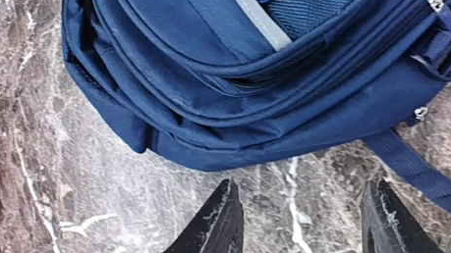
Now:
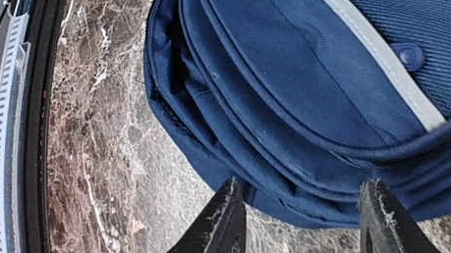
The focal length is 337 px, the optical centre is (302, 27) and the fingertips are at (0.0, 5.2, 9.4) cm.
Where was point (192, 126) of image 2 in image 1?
[98, 77]
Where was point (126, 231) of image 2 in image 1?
[55, 197]
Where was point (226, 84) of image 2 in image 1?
[123, 37]
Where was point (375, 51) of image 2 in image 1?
out of view
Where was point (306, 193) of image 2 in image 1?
[189, 123]
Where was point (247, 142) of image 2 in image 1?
[140, 84]
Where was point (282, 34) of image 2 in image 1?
out of view
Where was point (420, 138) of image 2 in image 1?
[269, 56]
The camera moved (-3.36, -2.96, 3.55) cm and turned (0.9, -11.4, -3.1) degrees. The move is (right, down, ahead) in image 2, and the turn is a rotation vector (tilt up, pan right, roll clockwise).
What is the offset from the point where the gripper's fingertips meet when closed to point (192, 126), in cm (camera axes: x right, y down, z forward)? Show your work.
Same point in image 1: (98, 77)
Lens distortion: noticeable, but triangulation still works here
Without the rotation = (98, 77) rotated by (-0.9, 11.4, 3.1) degrees = (178, 69)
Parallax in y = 69 - 126 = -57 px
Pixels from centre = 69 - 27 = 42 px
Depth = (focal length * move down - pixels from centre * move ahead) / parallax = (337 * (-2.96) - 42 * 3.55) / (-57) = (-997.52 - 149.1) / (-57) = -1146.62 / (-57) = 20.1 cm
Right of the camera ~ -7.1 cm
Down from the camera ~ 6.3 cm
From the fingertips = (right, down, depth) - fingertips = (-7.1, 6.3, 20.1) - (0.0, 5.2, 9.4) = (-7.1, 1.1, 10.7) cm
Between the fingers? no
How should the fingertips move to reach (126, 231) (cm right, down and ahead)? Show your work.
Same point in image 1: (55, 197)
Lens distortion: too large to triangulate
Estimated depth ~ 23.3 cm
Right of the camera ~ -15.7 cm
Down from the camera ~ 18.2 cm
From the fingertips = (right, down, depth) - fingertips = (-15.7, 18.2, 23.3) - (0.0, 5.2, 9.4) = (-15.7, 13.0, 13.9) cm
Between the fingers? no
